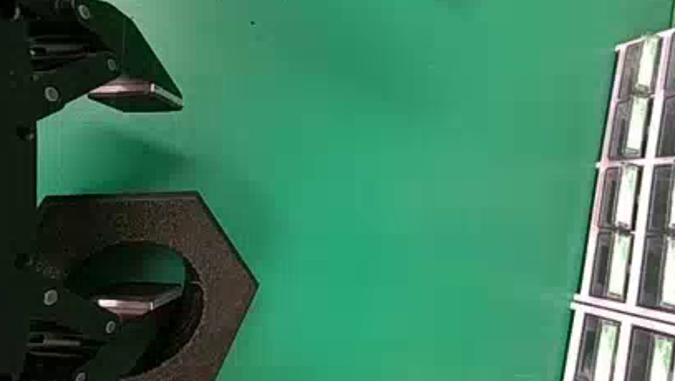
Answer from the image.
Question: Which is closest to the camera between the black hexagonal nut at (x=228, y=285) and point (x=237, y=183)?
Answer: black hexagonal nut at (x=228, y=285)

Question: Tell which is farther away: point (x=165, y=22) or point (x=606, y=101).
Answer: point (x=606, y=101)

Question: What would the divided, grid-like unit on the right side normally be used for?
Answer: Storing or sorting small items

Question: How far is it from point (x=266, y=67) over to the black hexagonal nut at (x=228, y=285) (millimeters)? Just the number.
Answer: 128

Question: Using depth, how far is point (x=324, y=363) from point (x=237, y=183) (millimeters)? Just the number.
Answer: 128

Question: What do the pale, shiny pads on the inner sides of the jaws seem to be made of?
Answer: They seem to be made of metal.

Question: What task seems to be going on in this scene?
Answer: A gripper seems to be picking up or placing a dark hexagonal nut.

